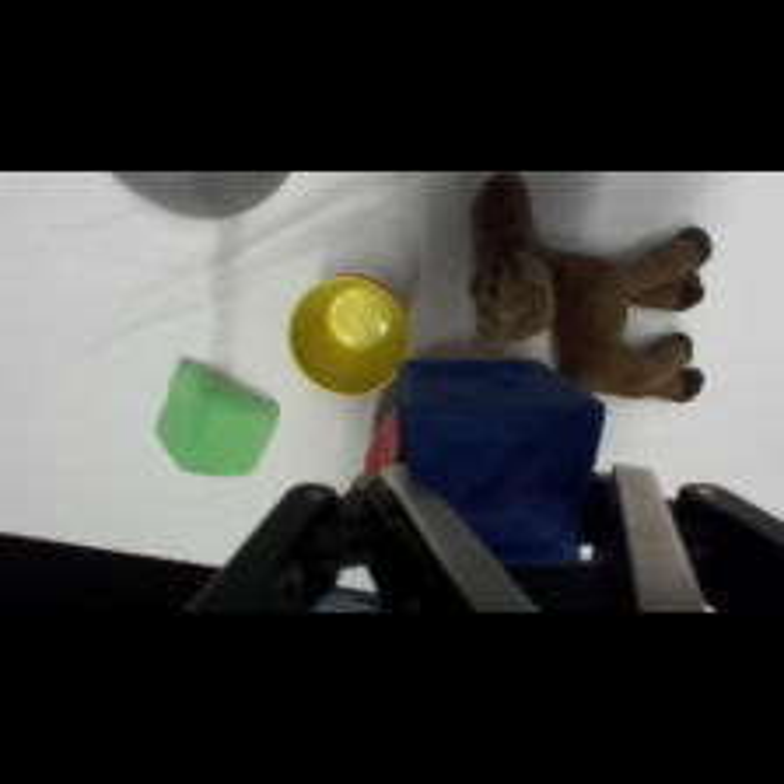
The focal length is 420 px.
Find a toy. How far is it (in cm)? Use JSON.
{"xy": [519, 288], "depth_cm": 30.2}
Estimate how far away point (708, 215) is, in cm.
33.7
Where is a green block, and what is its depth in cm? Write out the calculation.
Position in the image: (211, 425)
Edge pixels: (166, 405), (260, 452)
Apparent size = √((260 − 166)² + (452 − 405)²) = 105 px
True size ≈ 9.1 cm
Depth = focal length × true size ÷ apparent size = 420 × 9.1 ÷ 105 = 36.4 cm
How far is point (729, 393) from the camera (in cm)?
37.9
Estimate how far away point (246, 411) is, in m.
0.364
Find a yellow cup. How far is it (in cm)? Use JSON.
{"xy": [348, 337], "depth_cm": 35.8}
